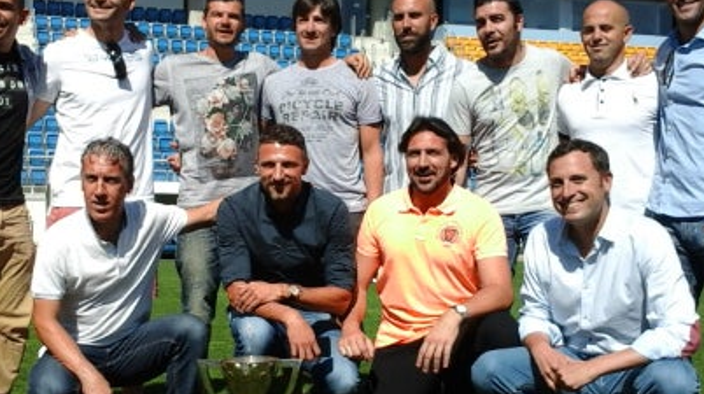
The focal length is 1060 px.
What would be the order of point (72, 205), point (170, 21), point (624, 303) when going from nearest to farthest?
point (624, 303), point (72, 205), point (170, 21)

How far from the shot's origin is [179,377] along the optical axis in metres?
4.45

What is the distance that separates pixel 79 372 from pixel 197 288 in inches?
40.0

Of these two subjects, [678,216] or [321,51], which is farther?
[321,51]

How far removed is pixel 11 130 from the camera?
14.8 ft

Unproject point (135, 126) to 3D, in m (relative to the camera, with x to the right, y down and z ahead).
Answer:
(-1.02, -0.33, 4.97)

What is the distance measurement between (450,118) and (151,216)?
1531mm

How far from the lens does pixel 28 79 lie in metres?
4.58

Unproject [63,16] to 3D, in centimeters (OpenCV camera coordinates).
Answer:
(-696, -436, 2555)

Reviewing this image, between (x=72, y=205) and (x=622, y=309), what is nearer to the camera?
(x=622, y=309)

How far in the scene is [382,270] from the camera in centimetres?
454

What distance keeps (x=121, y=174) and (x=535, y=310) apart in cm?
173

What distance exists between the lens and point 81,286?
171 inches

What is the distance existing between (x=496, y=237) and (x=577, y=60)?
24771 millimetres

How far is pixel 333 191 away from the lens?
518 centimetres

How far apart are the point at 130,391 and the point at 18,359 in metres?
0.58

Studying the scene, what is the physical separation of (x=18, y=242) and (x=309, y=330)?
1.34m

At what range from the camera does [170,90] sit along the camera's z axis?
5196 mm

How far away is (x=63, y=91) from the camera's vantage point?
4852 millimetres

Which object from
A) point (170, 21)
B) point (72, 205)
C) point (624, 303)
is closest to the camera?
point (624, 303)

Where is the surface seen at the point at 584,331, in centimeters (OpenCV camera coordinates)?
(88, 51, 401)

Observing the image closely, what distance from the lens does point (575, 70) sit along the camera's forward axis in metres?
4.96

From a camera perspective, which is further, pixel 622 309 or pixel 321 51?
pixel 321 51
